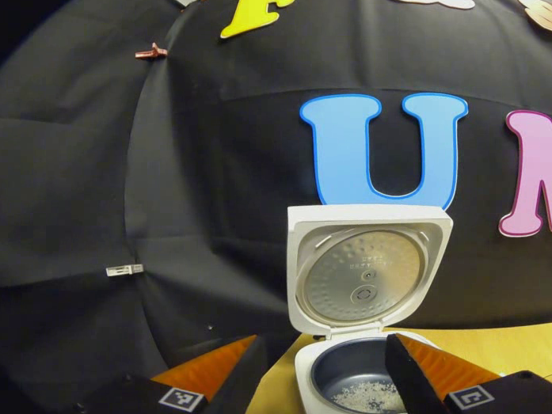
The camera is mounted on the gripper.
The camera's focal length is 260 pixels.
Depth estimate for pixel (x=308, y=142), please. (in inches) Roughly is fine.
I'd estimate 20 inches.
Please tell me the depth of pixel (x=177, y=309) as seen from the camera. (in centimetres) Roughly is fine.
63 centimetres or so.
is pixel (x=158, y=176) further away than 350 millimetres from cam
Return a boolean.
True
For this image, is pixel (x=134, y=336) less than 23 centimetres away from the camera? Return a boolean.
False
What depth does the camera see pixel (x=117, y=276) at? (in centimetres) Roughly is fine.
It's 53 centimetres away.
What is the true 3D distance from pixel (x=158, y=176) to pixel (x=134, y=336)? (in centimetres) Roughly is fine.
roughly 49 centimetres
